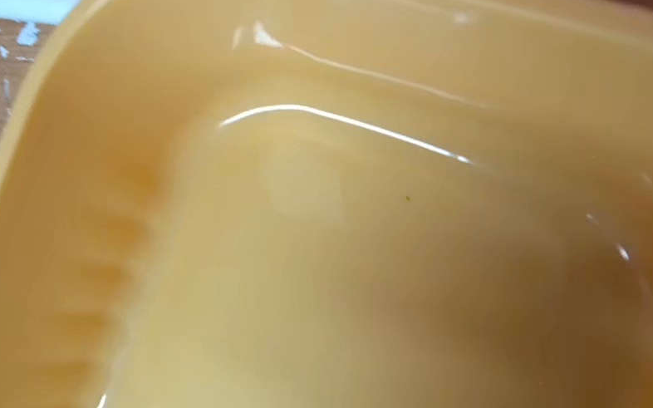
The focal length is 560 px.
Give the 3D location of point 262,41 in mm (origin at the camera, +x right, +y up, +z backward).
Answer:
(-18, 40, -146)

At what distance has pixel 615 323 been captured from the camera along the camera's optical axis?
0.15 m

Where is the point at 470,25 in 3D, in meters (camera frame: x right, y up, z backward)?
(0.025, 0.030, -0.109)

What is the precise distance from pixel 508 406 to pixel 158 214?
11.1cm

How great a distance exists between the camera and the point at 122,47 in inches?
5.30

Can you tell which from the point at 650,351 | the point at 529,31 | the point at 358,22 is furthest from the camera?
the point at 650,351

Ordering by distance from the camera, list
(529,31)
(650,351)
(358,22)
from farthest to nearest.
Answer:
1. (650,351)
2. (358,22)
3. (529,31)

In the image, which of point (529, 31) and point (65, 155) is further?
point (65, 155)

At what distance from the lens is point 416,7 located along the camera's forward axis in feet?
0.36

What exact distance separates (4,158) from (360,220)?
0.10 meters

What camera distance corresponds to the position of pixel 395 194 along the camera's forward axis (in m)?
0.16

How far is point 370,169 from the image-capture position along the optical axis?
166 millimetres

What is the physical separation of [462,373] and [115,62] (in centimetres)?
11.7

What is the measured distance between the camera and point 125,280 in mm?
173

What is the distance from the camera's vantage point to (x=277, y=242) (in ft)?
0.56

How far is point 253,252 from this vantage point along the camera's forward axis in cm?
17.1

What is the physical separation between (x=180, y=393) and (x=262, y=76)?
0.313 ft

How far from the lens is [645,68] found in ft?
0.33

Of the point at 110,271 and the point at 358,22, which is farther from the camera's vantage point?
the point at 110,271

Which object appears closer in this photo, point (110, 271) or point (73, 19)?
point (73, 19)

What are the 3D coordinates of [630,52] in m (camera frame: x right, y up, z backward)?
(0.046, 0.022, -0.098)

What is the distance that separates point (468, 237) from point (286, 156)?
2.20 inches

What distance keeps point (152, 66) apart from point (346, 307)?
0.08 m
